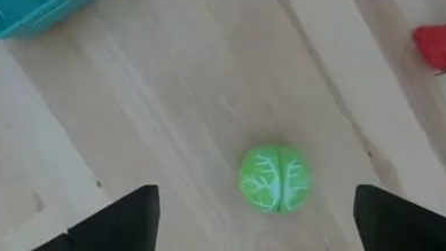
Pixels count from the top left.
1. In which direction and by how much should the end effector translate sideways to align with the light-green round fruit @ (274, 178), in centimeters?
2 cm right.
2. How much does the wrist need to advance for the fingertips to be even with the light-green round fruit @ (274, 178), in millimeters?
128 mm.
